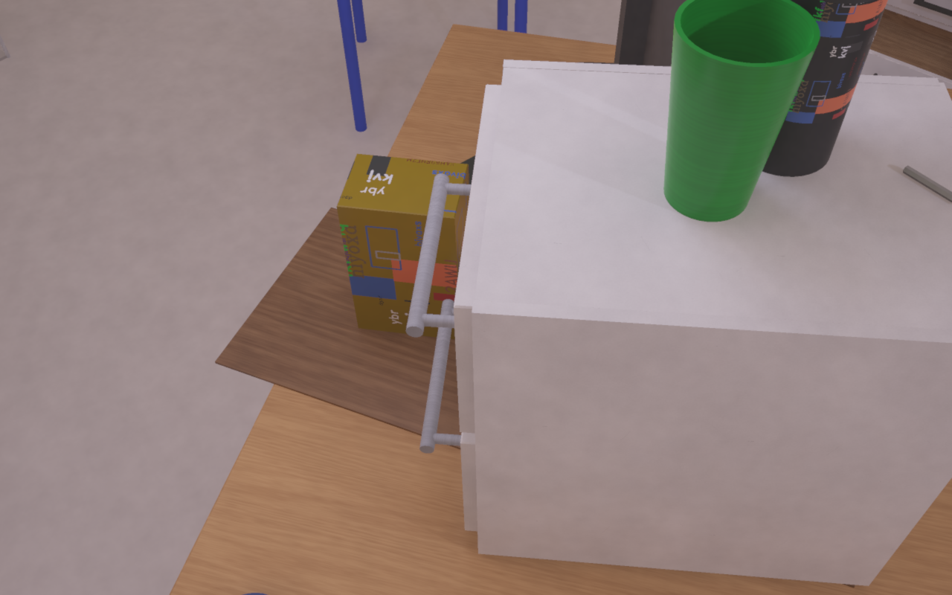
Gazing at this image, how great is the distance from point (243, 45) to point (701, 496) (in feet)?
6.93

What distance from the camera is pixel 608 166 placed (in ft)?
1.79

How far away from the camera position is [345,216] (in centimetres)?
72.4

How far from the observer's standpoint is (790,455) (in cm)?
54.2

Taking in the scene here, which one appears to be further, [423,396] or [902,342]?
[423,396]

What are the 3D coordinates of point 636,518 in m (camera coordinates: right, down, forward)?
(0.111, 0.153, 0.619)

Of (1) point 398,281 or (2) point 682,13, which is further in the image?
(1) point 398,281

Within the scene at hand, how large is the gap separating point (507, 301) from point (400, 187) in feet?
0.93

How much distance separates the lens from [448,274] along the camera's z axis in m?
0.76

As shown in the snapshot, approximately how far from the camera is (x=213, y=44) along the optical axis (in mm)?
2389

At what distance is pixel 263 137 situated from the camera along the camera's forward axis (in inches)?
83.69

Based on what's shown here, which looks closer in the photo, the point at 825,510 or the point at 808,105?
the point at 808,105

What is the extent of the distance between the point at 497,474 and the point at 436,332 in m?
0.25

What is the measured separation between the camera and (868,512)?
0.58m

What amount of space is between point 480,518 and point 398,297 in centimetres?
22.9

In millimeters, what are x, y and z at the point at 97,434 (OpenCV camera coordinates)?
(-673, 244, 1581)

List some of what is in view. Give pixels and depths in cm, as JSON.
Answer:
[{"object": "box", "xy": [395, 237], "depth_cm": 73.3}]

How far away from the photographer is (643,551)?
25.82 inches
